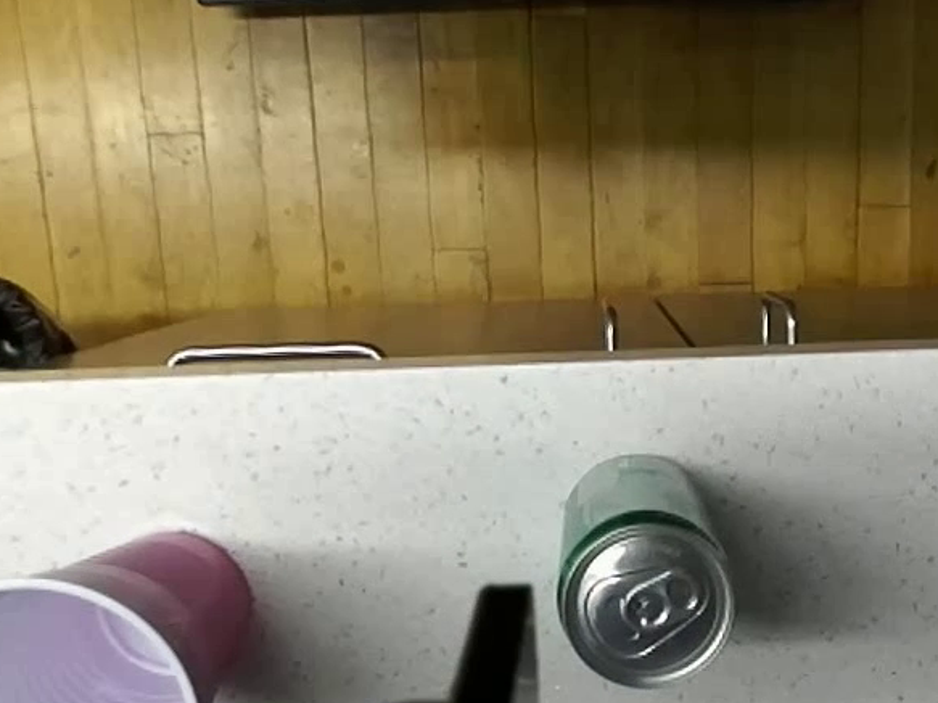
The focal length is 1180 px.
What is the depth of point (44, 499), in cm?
44.9
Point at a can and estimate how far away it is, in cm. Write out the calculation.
Pixel: (645, 596)
Opposite edges: (559, 582), (726, 558)
Size in the image = sqrt((726 - 559)^2 + (582 - 558)^2) = 169 px
Actual size ≈ 5.2 cm
Depth = focal length * actual size / size in the image = 1180 * 5.2 / 169 = 36.3 cm
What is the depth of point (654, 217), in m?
1.322
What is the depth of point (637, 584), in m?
0.359
